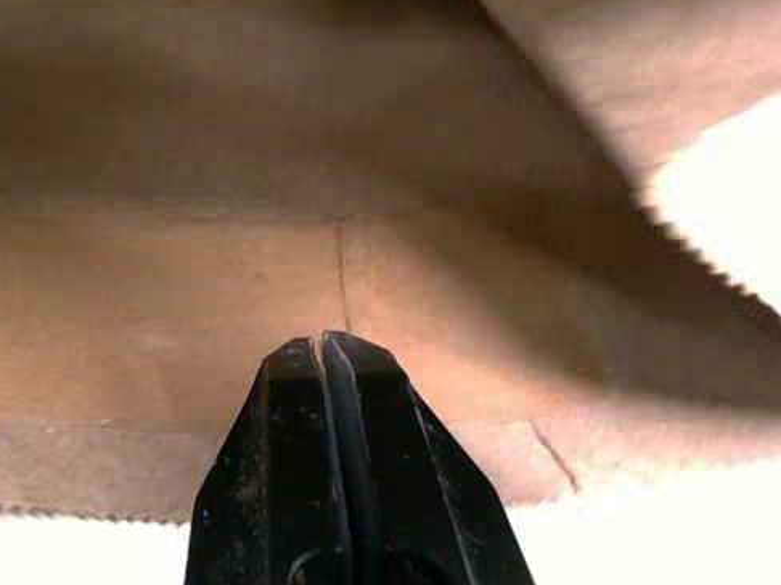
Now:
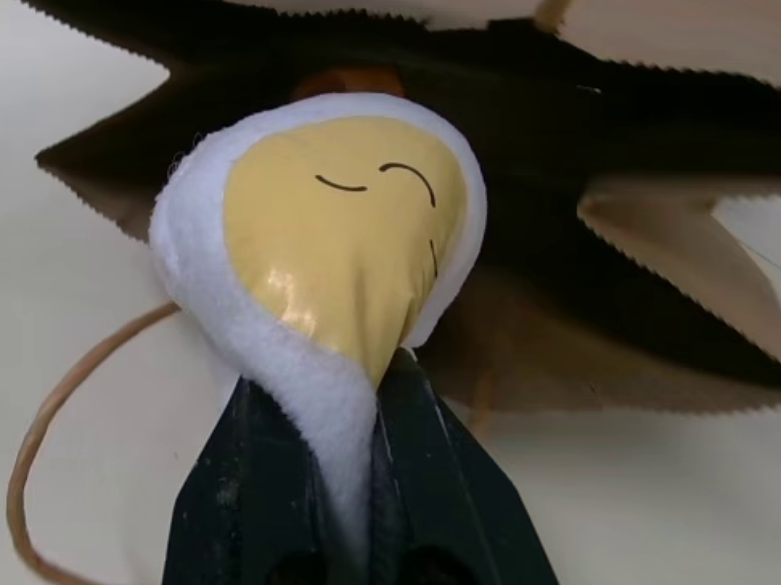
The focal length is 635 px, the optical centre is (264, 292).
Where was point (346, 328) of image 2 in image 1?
moved
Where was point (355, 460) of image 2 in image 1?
moved
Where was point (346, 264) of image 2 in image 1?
moved
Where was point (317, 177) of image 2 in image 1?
out of view
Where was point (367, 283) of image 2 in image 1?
moved
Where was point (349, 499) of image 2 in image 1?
moved
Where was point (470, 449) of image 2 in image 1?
on the gripper
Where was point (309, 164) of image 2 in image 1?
out of view
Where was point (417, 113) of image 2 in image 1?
out of view
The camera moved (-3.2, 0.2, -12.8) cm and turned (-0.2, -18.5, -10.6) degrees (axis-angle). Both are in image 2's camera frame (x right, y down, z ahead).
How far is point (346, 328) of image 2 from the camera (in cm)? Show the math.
In image 1: it moved, so can't triangulate
Depth ≈ 7.2 cm
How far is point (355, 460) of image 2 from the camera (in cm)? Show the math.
In image 1: it moved, so can't triangulate
Depth ≈ 6.7 cm
